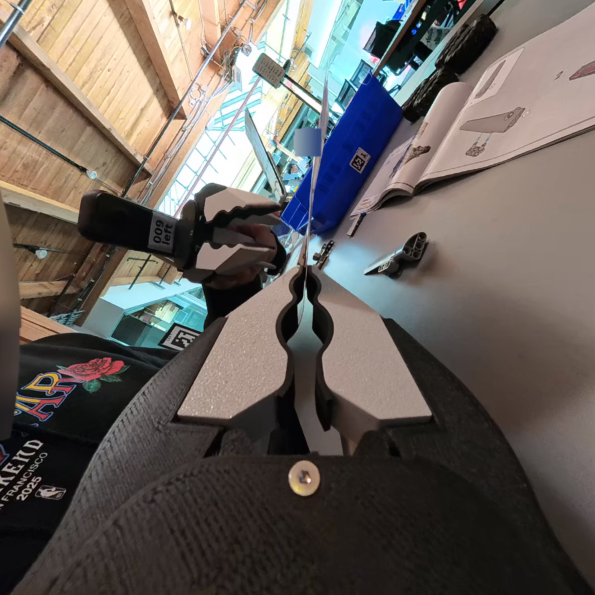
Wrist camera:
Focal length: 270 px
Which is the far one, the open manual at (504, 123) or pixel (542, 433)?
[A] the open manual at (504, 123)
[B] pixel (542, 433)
A
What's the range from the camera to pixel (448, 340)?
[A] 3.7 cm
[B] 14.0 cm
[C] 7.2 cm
B
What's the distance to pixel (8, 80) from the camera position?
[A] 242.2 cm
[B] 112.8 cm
A
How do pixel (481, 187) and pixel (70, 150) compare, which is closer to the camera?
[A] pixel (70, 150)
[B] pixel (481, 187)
B
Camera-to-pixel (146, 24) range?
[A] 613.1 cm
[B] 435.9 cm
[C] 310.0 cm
C
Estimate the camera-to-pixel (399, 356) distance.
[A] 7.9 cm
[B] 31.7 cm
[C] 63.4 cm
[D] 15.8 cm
A
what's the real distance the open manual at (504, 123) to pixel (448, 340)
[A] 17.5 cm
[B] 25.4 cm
A
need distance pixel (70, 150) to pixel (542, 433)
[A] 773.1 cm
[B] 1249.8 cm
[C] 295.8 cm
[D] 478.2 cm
D
